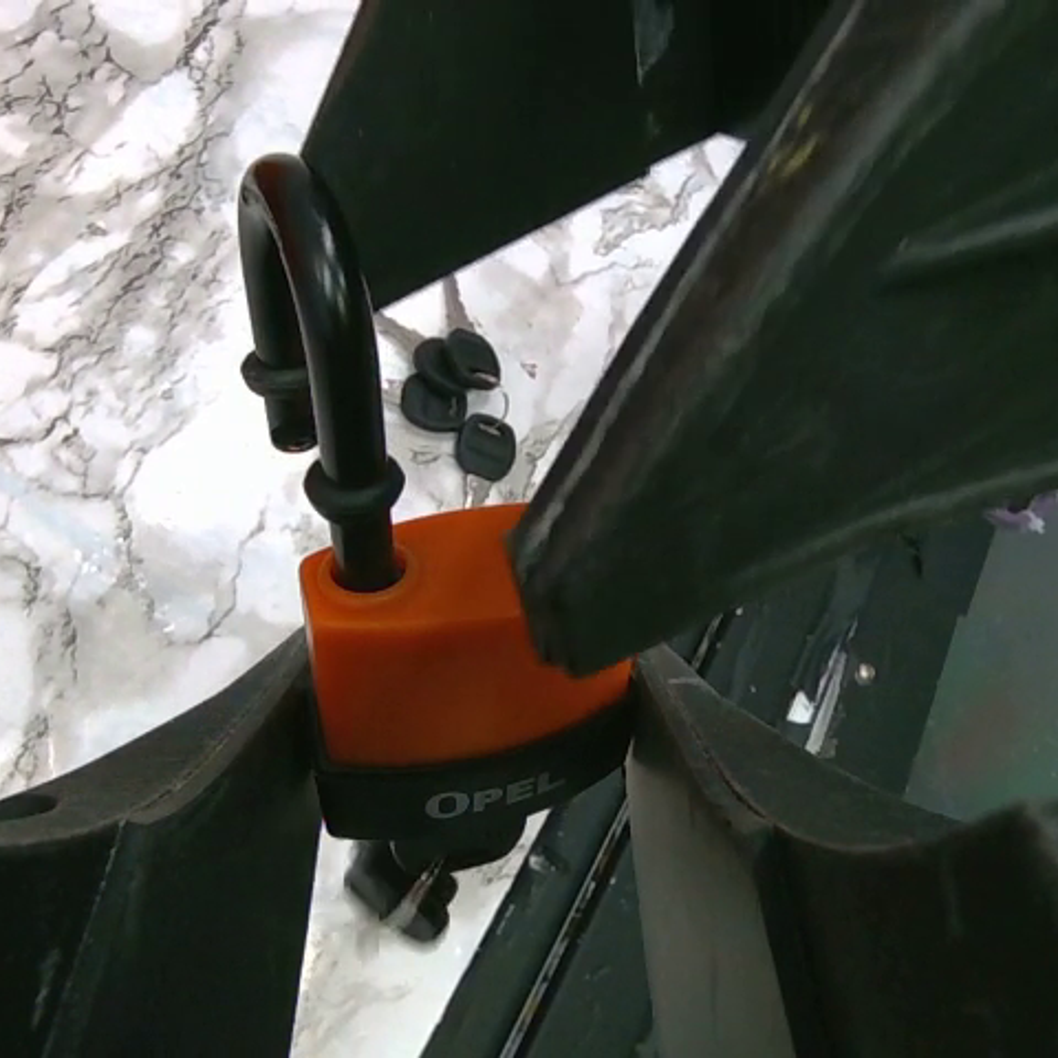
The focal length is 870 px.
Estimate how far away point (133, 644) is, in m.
0.29
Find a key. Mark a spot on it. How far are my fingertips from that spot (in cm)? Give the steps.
Where the fingertips would meet: at (480, 648), depth ≈ 14.9 cm
Key: at (483, 450), depth ≈ 36.5 cm
Ahead = object depth − fingertip depth = 36.5 − 14.9 = 21.6 cm
Right of the fingertips ≈ -0.8 cm
Down from the fingertips ≈ -5.6 cm
Total distance = √(ahead² + right² + down²) = √(21.6² + (-0.8)² + (-5.6)²) = 22.3 cm
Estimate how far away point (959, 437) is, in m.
0.07
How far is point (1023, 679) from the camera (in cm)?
47.1
